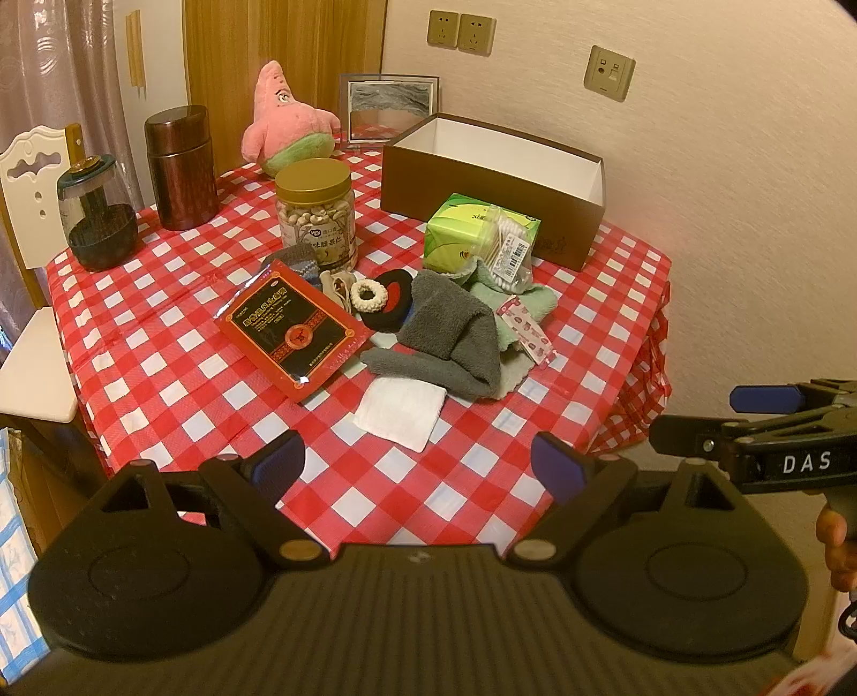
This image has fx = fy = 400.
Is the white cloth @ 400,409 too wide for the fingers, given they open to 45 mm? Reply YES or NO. YES
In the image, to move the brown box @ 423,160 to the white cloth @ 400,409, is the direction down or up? Down
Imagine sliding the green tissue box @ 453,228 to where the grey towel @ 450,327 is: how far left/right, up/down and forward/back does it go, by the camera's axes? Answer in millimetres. Left 12 mm, down 124 mm, back 86 mm
